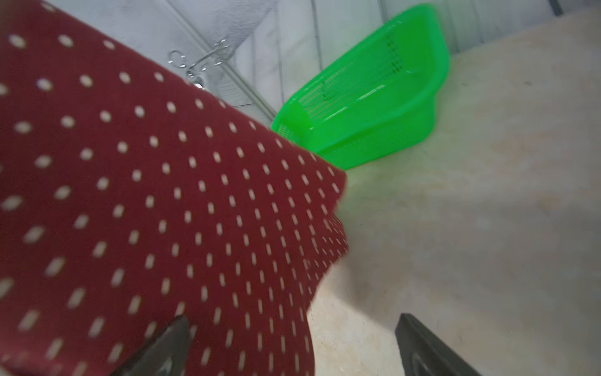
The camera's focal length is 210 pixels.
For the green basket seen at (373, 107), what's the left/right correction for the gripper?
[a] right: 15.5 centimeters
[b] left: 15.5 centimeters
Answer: a
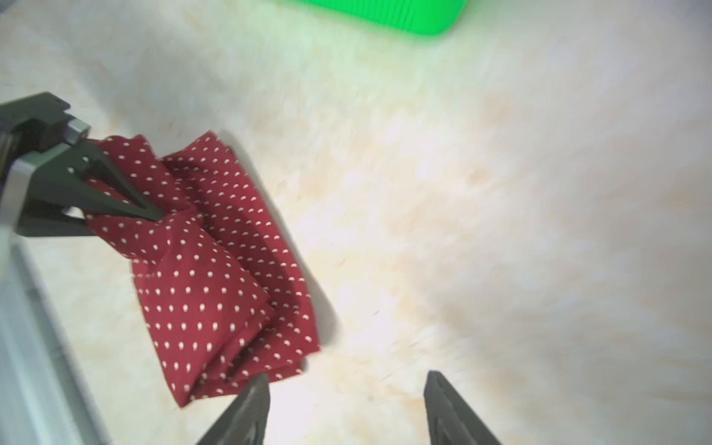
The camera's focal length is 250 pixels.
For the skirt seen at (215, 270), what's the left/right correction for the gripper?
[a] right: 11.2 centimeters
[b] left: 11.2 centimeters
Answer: b
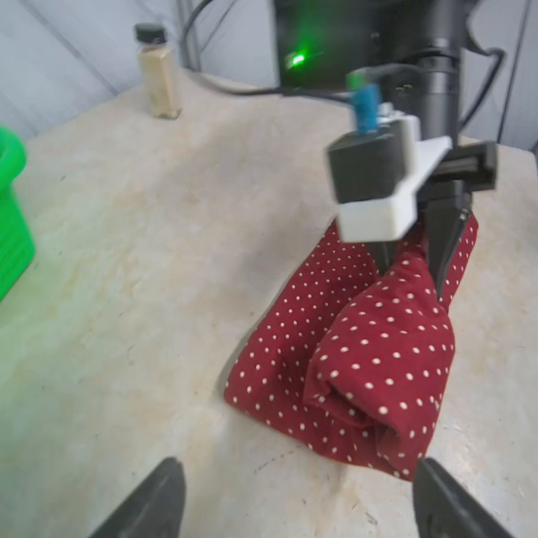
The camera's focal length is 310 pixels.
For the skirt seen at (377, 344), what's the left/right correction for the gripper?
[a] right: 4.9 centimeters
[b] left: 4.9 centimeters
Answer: a
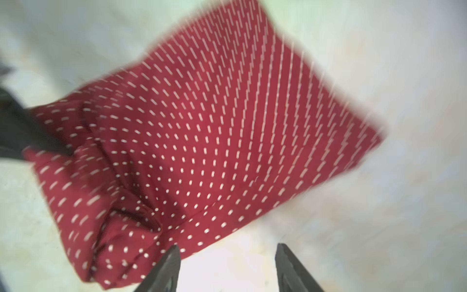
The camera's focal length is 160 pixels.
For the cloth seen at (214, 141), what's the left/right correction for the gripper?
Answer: left: 1.9 centimeters
